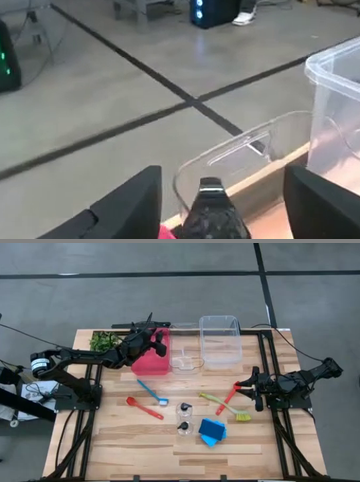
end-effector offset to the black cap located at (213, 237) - 4 millimeters left, 13 millimeters down, 10 millimeters back
